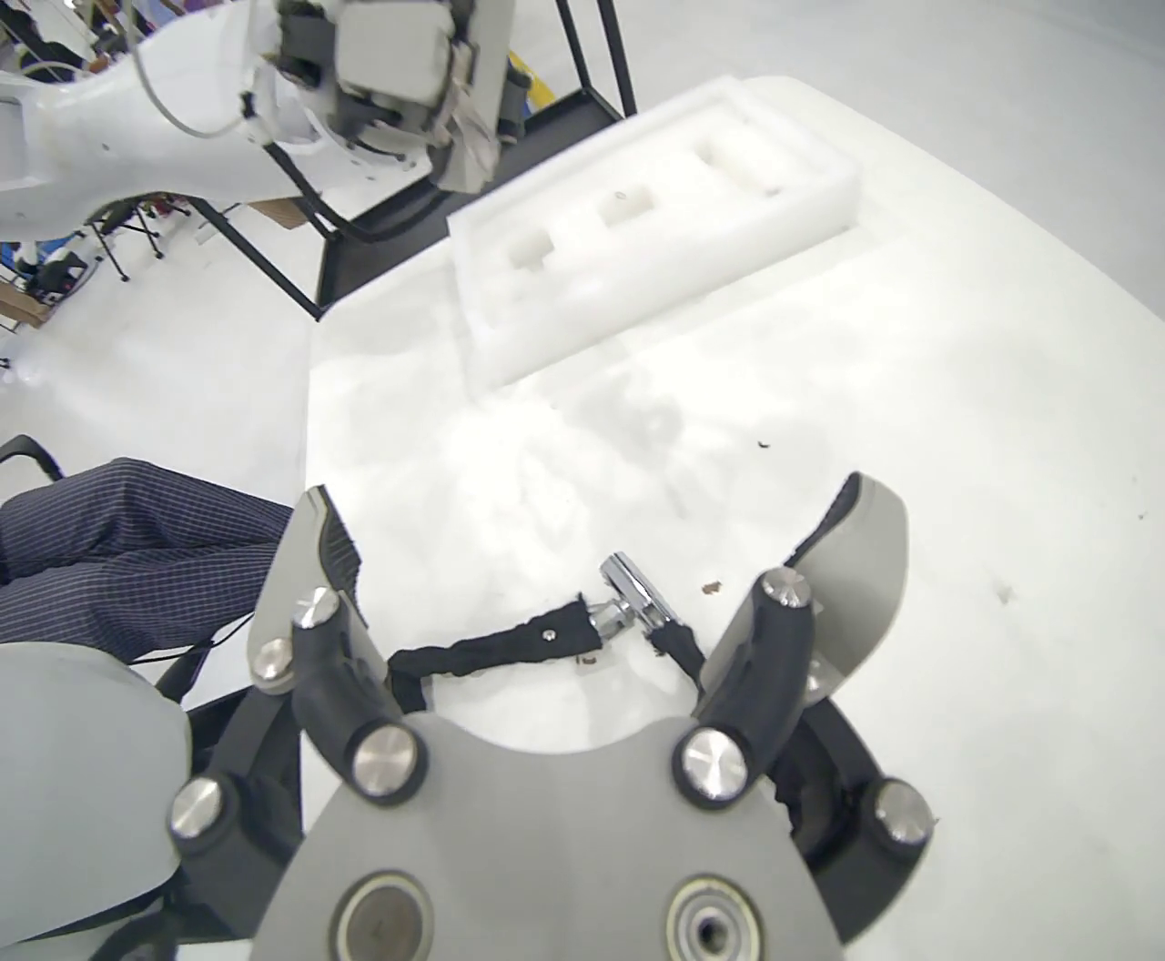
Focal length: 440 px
how big is the white foam tray at pixel (656, 257) lengthwise -> 0.310 meters
